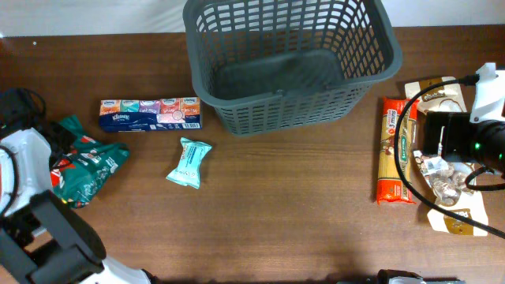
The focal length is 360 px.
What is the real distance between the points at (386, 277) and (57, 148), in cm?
70.1
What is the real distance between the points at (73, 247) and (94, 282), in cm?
9.2
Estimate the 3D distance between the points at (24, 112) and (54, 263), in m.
0.325
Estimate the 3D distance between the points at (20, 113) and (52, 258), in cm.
32.0
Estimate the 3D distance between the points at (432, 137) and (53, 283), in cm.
55.5
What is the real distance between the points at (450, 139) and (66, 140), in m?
0.736
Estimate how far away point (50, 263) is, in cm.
46.7
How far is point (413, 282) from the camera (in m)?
0.652
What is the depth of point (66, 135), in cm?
78.6
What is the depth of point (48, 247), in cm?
47.5
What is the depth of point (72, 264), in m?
0.475
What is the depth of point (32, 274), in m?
0.462
